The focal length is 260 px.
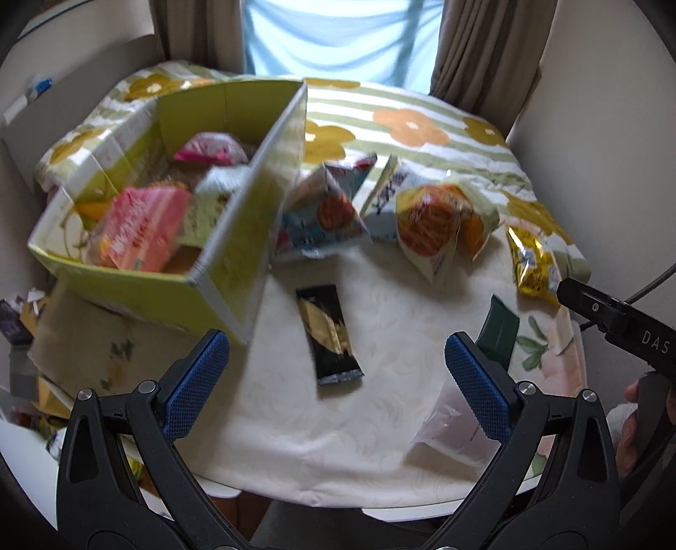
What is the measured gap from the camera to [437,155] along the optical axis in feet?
2.465

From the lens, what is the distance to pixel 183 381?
6.9 centimetres

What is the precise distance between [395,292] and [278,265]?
12.5 cm

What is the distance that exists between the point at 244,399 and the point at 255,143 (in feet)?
1.098

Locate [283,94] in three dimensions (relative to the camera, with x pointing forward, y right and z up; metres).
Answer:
(0.289, -0.073, 0.222)

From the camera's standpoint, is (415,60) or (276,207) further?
(415,60)

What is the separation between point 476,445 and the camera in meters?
0.155

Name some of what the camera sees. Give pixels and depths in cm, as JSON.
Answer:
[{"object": "yellow box", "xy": [237, 237], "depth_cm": 15.7}, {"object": "table", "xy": [380, 406], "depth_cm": 19.6}]

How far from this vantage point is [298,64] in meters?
1.107

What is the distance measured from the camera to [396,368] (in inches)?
8.60

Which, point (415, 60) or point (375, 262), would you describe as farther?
point (415, 60)

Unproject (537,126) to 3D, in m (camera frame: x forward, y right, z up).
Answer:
(0.798, 0.905, 0.609)

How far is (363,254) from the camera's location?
0.287 meters

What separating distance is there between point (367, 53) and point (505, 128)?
82.2 centimetres

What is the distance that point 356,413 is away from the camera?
0.190 meters

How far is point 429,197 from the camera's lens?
26.0 centimetres

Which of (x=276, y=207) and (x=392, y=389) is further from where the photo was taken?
(x=276, y=207)

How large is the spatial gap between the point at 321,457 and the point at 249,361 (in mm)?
102
